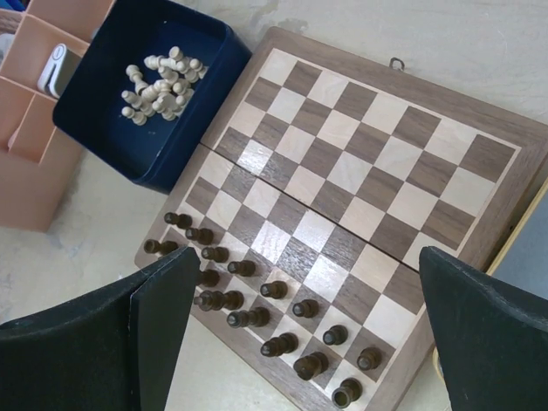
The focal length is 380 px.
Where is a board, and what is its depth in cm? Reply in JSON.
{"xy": [354, 167], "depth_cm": 32.8}
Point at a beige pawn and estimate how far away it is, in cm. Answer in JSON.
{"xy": [133, 115], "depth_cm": 45.0}
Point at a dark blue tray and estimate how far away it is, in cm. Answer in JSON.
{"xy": [148, 25], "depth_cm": 48.0}
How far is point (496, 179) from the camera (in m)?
0.286
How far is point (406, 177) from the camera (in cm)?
31.1
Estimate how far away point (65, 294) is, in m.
0.454
